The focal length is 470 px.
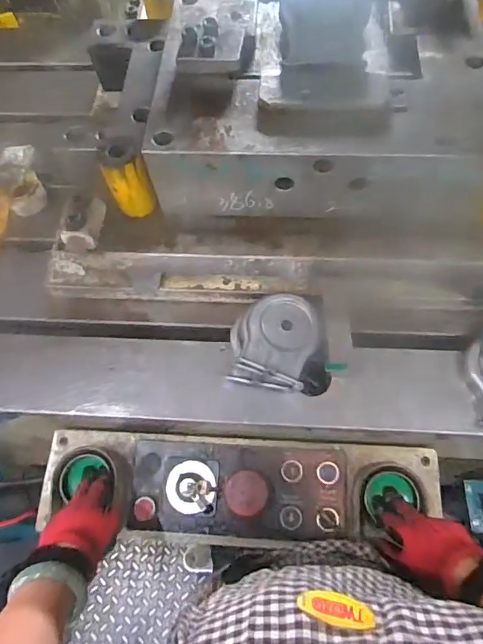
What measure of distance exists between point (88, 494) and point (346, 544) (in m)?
0.318

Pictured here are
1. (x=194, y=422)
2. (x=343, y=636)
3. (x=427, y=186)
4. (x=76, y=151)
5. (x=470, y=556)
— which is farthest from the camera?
(x=194, y=422)

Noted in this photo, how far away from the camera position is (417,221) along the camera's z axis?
57.3 cm

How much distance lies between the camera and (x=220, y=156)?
1.647ft

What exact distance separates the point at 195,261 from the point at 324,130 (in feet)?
0.766

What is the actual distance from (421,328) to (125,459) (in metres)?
0.463

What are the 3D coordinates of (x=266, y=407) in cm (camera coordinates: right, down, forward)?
(3.8, 12.6, 70.7)

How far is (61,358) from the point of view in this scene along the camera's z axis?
693 mm

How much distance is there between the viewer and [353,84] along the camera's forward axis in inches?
19.70

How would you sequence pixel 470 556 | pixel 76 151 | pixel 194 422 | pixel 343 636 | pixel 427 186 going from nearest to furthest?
pixel 343 636 → pixel 470 556 → pixel 427 186 → pixel 76 151 → pixel 194 422

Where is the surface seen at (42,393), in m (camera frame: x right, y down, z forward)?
(-0.283, 0.100, 0.685)

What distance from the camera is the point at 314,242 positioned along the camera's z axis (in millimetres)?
601

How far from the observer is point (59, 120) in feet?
3.088

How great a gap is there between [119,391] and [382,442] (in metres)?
0.384

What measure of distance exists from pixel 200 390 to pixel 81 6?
857 mm

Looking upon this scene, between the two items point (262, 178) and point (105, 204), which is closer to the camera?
point (262, 178)

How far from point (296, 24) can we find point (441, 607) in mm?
570

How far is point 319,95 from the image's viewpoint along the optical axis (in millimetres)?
501

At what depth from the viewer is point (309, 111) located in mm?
492

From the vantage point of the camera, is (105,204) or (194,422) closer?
(105,204)

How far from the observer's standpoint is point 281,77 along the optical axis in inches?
20.53

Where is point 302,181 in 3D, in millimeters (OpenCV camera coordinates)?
(68, -158, 520)

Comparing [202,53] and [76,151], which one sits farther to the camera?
[76,151]
